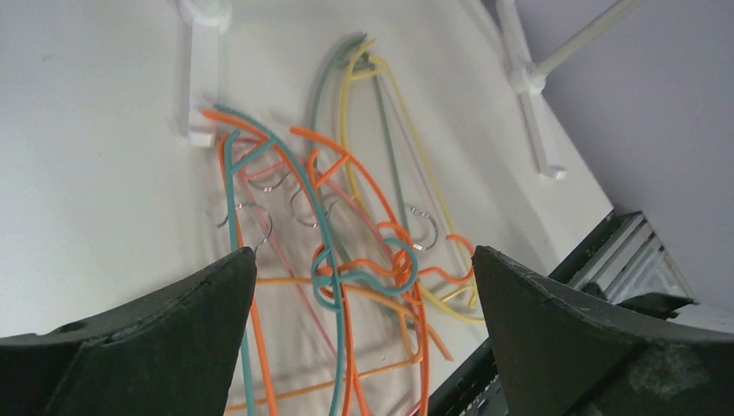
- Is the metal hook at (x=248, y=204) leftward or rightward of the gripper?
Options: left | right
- left
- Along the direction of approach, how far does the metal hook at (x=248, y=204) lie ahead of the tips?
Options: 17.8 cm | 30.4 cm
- 17.8 cm
